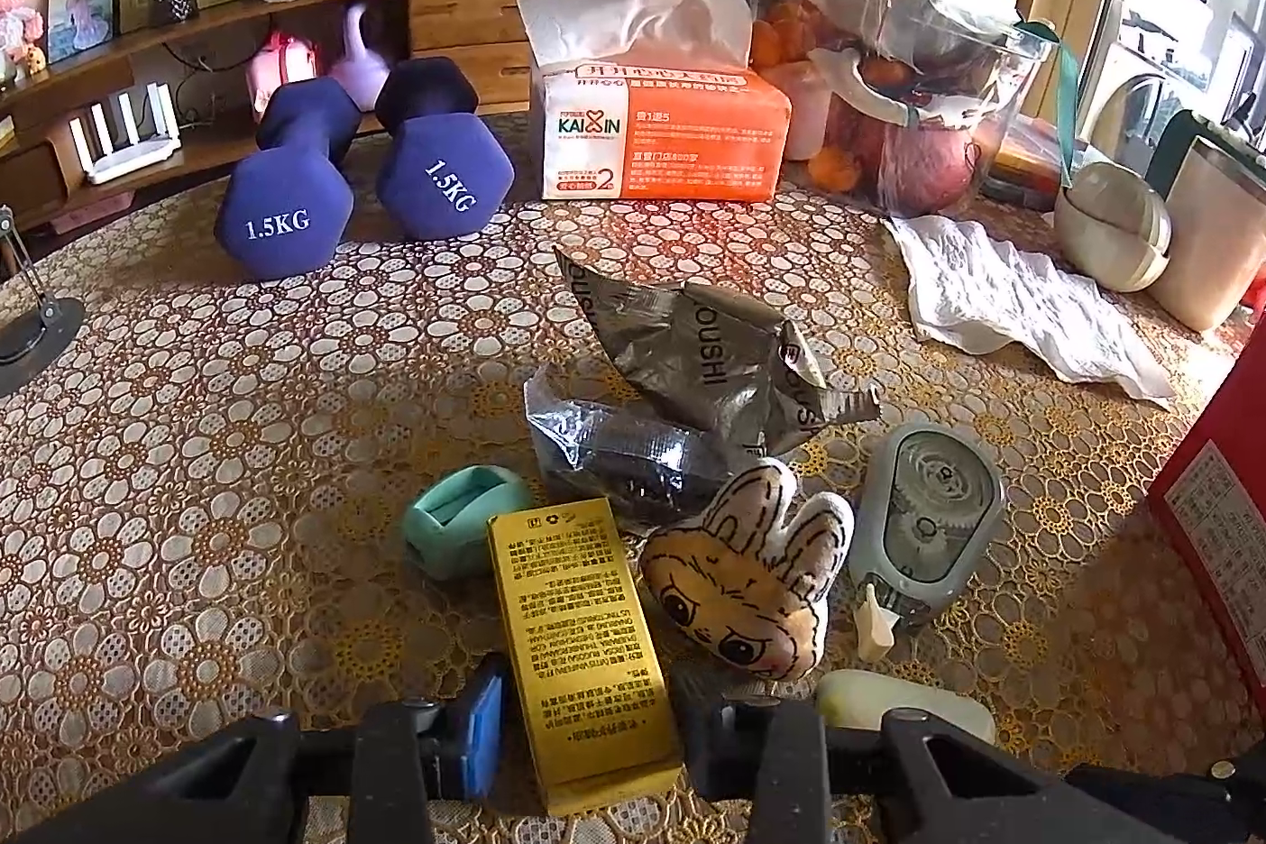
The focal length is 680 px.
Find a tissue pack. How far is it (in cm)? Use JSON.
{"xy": [661, 133], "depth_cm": 30.4}
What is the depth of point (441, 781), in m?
0.092
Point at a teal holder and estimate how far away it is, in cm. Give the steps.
Position in the image: (463, 521)
Edge pixels: (420, 566), (514, 472)
Size in the image = sqrt((514 - 420)**2 + (566 - 472)**2) = 133 px
Physical size ~ 3.6 cm
Distance = focal length * physical size / size in the image = 680 * 3.6 / 133 = 18.4 cm
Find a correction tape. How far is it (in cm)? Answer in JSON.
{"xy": [931, 521], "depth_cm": 19.2}
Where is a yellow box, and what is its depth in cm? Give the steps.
Position in the image: (584, 629)
Edge pixels: (512, 669), (651, 638)
Size in the image = sqrt((651 - 512)**2 + (669 - 638)**2) = 142 px
Physical size ~ 2.9 cm
Distance = focal length * physical size / size in the image = 680 * 2.9 / 142 = 13.9 cm
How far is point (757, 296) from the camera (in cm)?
28.9
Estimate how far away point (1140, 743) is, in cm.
15.9
